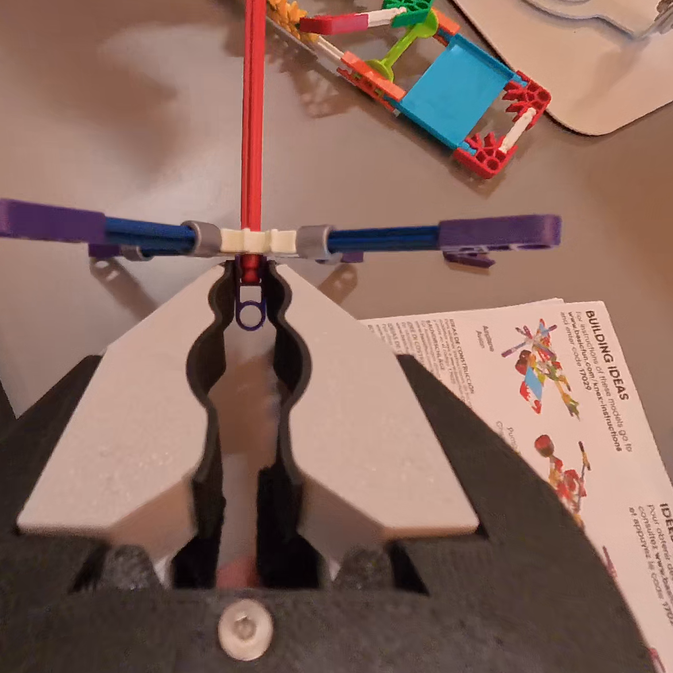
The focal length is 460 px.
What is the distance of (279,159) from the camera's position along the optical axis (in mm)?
219

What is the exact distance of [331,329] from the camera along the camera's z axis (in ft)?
0.34

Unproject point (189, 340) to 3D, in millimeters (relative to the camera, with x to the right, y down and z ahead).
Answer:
(-32, 1, 94)

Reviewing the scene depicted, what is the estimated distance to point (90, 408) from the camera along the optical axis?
7.5 cm

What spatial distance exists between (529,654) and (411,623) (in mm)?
12

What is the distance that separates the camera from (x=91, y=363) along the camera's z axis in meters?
0.09

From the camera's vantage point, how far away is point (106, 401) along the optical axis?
0.253 ft

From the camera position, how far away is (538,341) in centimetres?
21.6

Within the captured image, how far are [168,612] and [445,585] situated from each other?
3.4cm

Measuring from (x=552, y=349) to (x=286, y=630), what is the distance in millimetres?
192

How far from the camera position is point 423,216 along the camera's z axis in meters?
0.24

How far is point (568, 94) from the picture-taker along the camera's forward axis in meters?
0.29

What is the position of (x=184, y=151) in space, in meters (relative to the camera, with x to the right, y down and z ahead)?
(-0.072, -0.087, 0.203)

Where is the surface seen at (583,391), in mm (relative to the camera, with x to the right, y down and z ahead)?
(98, 21, 215)

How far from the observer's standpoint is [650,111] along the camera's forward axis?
12.29 inches
